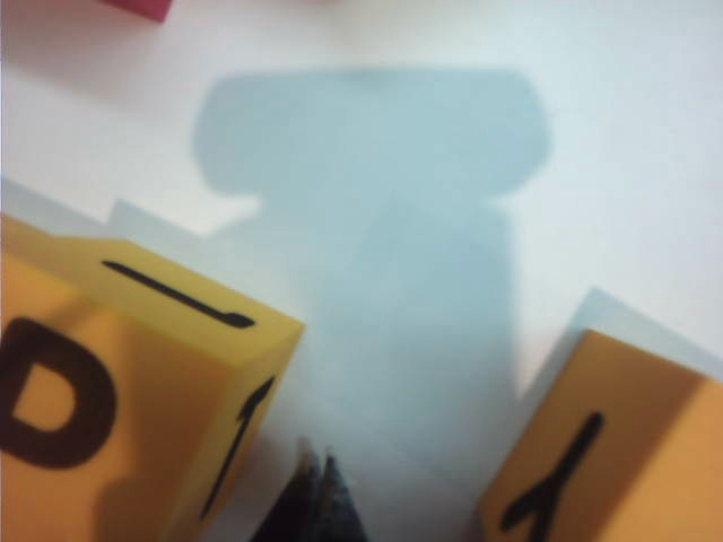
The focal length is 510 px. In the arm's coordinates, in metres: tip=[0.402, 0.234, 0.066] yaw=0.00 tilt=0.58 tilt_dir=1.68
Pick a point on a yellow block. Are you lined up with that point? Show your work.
Yellow block: pixel (141, 369)
Where the gripper would land: (342, 424)
Error right in the image ≈ -0.024 m
Error up in the image ≈ 0.021 m
Image right, in the arm's axes = (cos(yaw), sin(yaw)) = (cos(0.00), sin(0.00)) = (1.000, 0.000)
Image up, in the arm's axes = (-sin(yaw), cos(yaw)) = (0.000, 1.000)
Move = error right · image right + error up · image up = -0.024 · (1.000, 0.000) + 0.021 · (0.000, 1.000) = (-0.024, 0.021) m
Target = tip + move = (0.402, 0.234) + (-0.024, 0.021) = (0.378, 0.255) m
Length of the move = √((-0.024)² + 0.021²) = 0.032 m
Lined up (within 0.02 m)? 0.032 ≥ 0.02, so no
